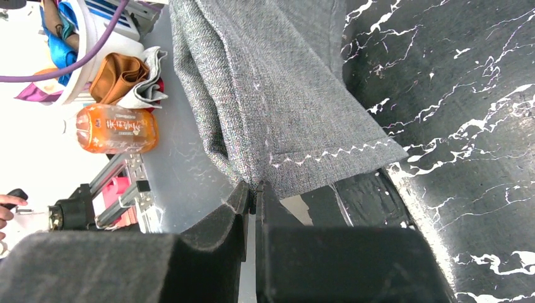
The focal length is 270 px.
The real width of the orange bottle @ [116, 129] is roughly 0.10 meters.
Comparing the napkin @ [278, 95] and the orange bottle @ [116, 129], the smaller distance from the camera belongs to the napkin.
